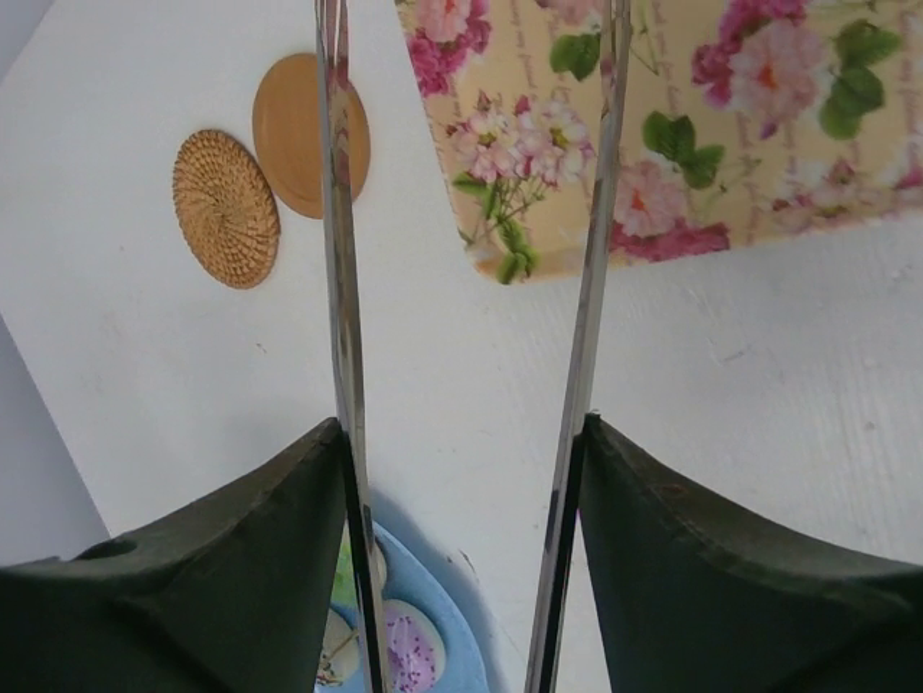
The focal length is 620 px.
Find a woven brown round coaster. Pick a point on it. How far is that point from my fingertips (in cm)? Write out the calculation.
Where the fingertips would meet: pixel (462, 426), depth ≈ 14.9 cm
Woven brown round coaster: pixel (222, 194), depth ≈ 41.9 cm
Ahead = object depth − fingertip depth = 41.9 − 14.9 = 27.0 cm
Right of the fingertips ≈ -16.4 cm
Down from the fingertips ≈ -12.4 cm
Total distance = √(ahead² + right² + down²) = √(27.0² + (-16.4)² + (-12.4)²) = 33.9 cm
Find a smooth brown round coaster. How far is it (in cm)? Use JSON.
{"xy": [286, 145], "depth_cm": 36.8}
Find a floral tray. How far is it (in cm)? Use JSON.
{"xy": [825, 114], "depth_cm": 21.9}
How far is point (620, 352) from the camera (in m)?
0.298
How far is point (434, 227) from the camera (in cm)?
33.6
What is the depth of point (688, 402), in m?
0.287
